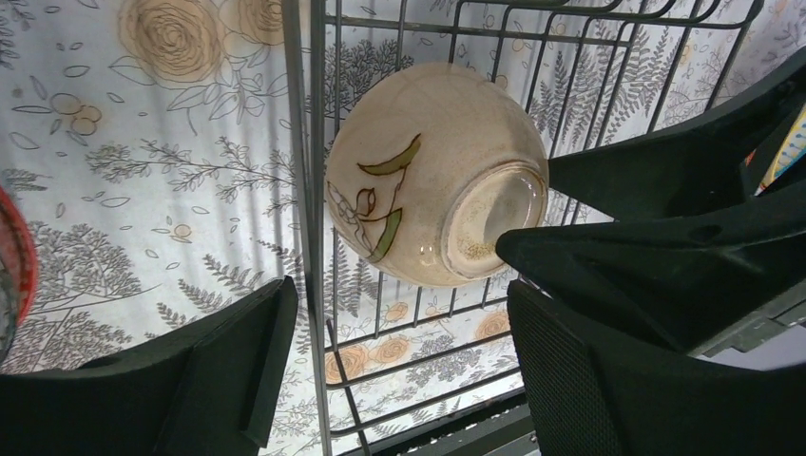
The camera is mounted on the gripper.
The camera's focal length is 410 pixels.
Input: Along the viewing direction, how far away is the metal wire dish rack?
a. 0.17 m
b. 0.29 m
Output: b. 0.29 m
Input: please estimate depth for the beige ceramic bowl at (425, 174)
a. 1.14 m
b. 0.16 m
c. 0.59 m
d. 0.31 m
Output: b. 0.16 m
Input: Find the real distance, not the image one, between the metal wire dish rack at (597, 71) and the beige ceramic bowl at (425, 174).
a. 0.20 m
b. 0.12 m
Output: a. 0.20 m
